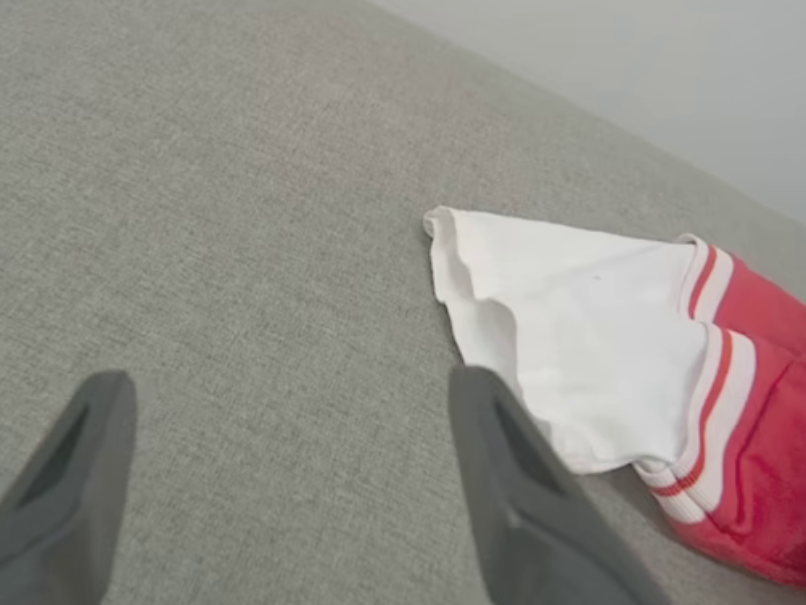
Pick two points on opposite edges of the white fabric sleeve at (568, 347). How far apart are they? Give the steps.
True size ~ 8.4 cm
Edge pixels: (452, 332), (702, 366)
Apparent size = sqrt((702 - 452)**2 + (366 - 332)**2) = 252 px
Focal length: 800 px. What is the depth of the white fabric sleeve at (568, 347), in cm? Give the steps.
Distance from the camera = focal length * true size / apparent size = 800 * 8.4 / 252 = 26.7 cm
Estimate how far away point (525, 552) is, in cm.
8.0
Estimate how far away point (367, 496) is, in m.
0.227
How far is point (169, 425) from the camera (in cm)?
22.4
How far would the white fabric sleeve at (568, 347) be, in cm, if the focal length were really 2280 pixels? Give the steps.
Distance from the camera = focal length * true size / apparent size = 2280 * 8.4 / 252 = 76.0 cm
